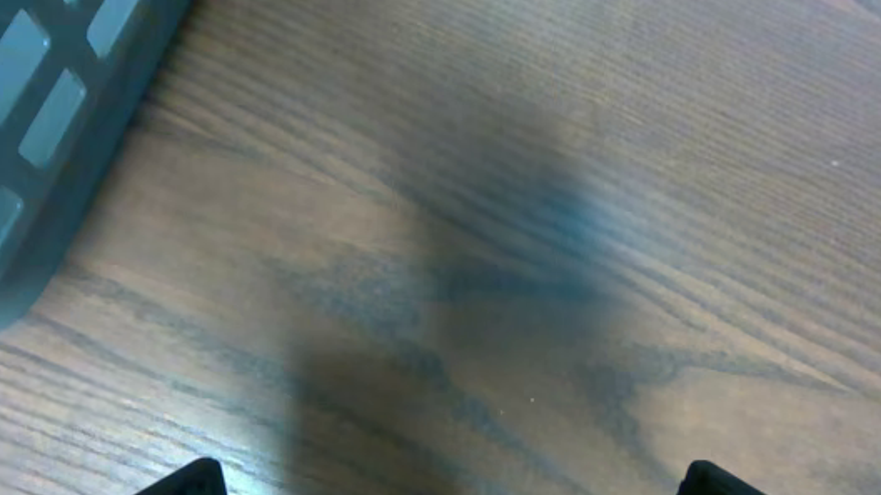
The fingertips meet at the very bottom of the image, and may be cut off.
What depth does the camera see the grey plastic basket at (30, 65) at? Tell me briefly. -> About 5.2 inches from the camera.
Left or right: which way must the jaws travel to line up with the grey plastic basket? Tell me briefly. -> Left, as far as I can tell.
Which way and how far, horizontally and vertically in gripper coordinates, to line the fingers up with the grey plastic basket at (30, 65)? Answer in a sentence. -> The gripper should go 4.0 inches left and 2.6 inches up.
